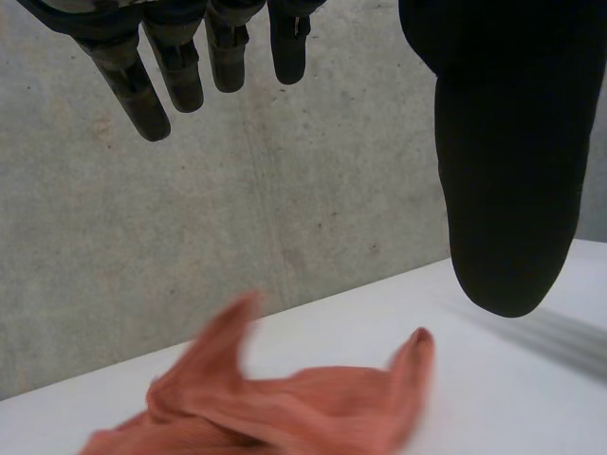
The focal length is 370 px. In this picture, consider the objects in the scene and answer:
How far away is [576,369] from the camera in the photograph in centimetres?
41.0

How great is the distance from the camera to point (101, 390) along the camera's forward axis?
22.89 inches

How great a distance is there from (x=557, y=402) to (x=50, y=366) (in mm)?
743

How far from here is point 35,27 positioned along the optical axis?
57.6 centimetres

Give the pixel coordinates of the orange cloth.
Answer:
(285, 408)

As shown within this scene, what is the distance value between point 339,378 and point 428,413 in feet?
0.364

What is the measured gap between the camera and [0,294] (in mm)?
602

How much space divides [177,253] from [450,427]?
51.6cm

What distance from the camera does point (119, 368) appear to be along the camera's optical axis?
0.649m

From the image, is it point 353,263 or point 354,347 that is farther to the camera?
point 353,263

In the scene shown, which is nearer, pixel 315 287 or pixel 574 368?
pixel 574 368

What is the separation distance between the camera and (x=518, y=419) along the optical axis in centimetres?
35.7

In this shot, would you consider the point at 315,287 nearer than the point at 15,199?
No

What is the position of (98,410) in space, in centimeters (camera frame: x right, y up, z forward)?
(-29.4, -25.7, 52.5)

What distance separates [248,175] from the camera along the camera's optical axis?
709mm

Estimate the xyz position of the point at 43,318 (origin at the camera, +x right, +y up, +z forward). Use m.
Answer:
(-0.442, -0.148, 0.625)

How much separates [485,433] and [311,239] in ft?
1.564

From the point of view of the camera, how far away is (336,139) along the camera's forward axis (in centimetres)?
75.7
